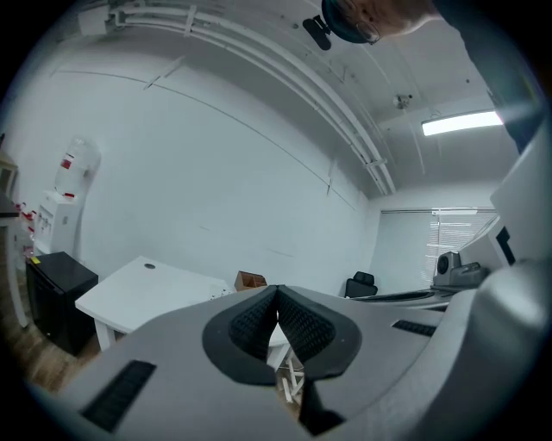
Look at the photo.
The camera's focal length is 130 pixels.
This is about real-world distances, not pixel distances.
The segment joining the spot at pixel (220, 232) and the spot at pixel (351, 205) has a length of two hundred nine centimetres.
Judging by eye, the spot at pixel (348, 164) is two hundred nine centimetres from the camera.
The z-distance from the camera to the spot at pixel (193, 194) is ninety-five centimetres.
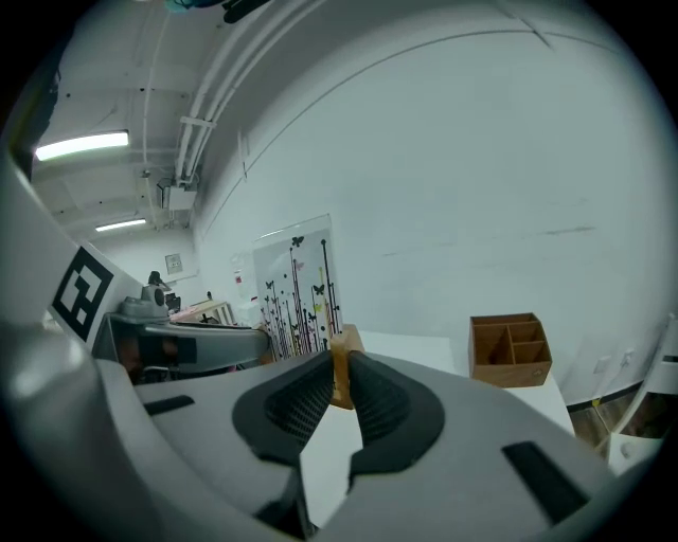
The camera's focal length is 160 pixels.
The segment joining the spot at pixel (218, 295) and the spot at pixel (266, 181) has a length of two hundred ninety-one centimetres.
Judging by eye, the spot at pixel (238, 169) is one hundred forty-six centimetres from the camera.
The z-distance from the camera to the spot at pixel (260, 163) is one hundred twenty-one centimetres.
